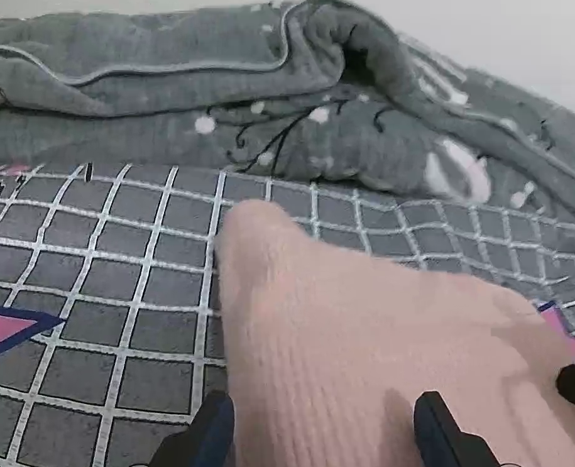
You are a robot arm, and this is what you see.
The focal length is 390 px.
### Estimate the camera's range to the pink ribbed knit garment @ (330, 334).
about 15.2 cm

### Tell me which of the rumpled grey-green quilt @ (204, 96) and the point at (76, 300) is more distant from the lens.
the rumpled grey-green quilt @ (204, 96)

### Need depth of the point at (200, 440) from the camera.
about 8.3 cm

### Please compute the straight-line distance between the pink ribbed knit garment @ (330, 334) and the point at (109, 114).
about 29.9 cm

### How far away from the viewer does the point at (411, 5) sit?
about 63.6 cm

